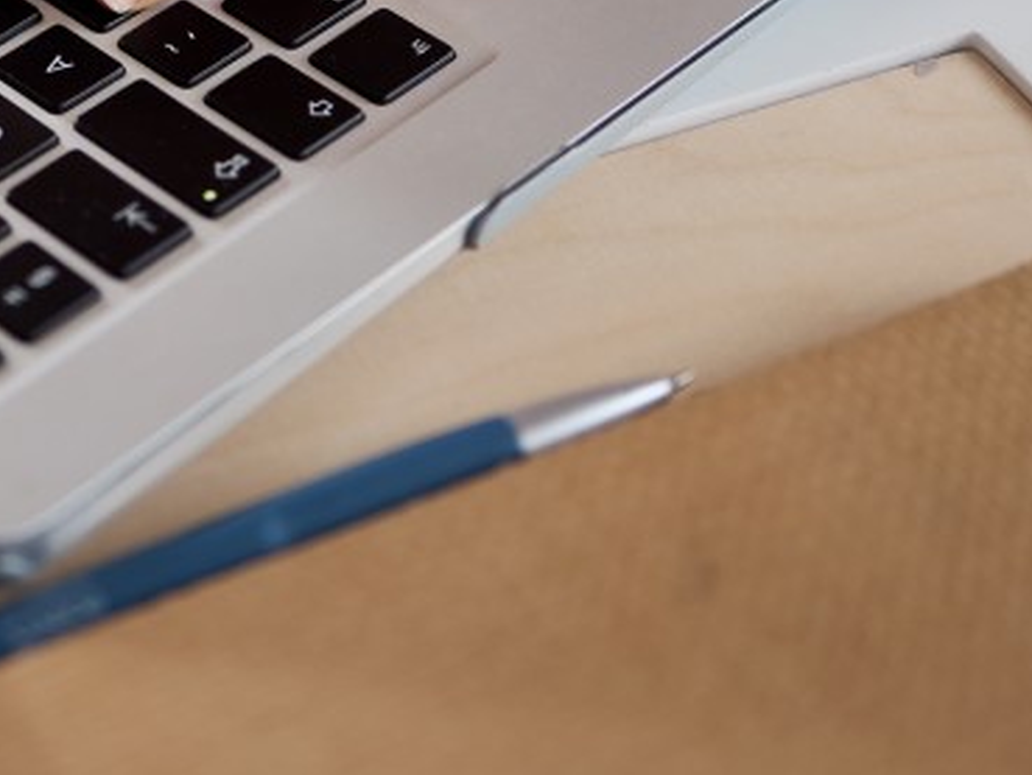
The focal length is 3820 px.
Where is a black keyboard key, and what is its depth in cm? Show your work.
Pixel: (177, 149)
Opposite edges: (96, 107), (261, 188)
Size in pixels = sqrt((261 - 96)**2 + (188 - 107)**2) = 184 px
Actual size ~ 2.9 cm
Distance = focal length * actual size / size in pixels = 3820 * 2.9 / 184 = 60.2 cm
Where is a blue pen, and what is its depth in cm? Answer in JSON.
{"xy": [219, 549], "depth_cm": 54.6}
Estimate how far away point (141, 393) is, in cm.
55.5
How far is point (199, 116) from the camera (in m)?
0.60
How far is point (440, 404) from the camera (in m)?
0.58
